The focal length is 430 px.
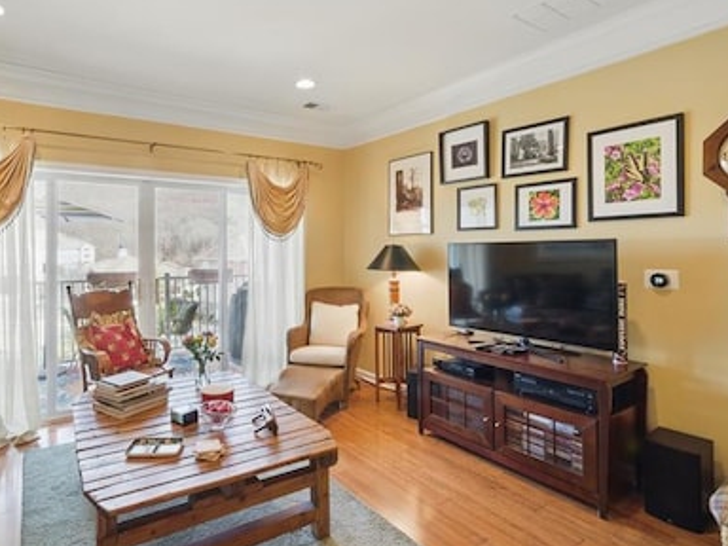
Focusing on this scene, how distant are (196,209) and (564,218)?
294cm

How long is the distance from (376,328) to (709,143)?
250cm

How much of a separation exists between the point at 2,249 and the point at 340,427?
9.20ft

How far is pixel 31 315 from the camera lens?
2.79 m

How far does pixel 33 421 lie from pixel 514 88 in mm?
4231

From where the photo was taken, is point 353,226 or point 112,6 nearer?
point 112,6

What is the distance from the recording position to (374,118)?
4275 mm

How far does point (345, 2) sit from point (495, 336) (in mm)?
2486

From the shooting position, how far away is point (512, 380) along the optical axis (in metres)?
2.91

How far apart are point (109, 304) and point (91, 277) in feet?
1.25

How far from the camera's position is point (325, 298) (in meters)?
4.29

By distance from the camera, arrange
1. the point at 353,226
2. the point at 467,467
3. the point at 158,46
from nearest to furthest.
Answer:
the point at 158,46 → the point at 467,467 → the point at 353,226

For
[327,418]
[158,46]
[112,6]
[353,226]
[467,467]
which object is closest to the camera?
[112,6]

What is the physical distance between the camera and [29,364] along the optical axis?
2.80 metres

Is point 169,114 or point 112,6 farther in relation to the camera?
point 169,114

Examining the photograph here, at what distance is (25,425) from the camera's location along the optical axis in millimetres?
2785

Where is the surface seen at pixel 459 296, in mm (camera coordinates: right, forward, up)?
(653, 3362, -158)

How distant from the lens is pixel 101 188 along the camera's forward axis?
10.6 feet

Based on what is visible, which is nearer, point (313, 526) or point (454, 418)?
point (313, 526)

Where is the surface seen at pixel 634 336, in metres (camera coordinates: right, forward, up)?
(1.53, 2.88, -0.35)

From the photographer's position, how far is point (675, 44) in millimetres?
2594

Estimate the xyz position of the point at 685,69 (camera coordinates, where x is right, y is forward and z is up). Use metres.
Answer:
(1.68, 2.58, 1.11)

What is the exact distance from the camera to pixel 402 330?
378 centimetres
